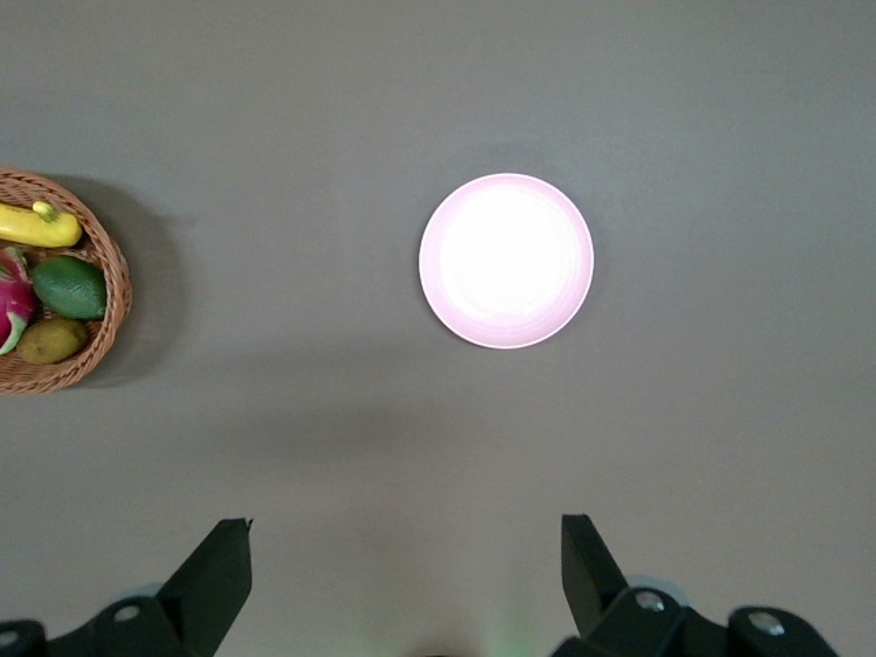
What's the actual width across the pink plate at (507, 262)? Give it in mm.
Answer:
202
camera to the pink plate at (507, 262) distance pls
Give it in mm.
Answer:
616
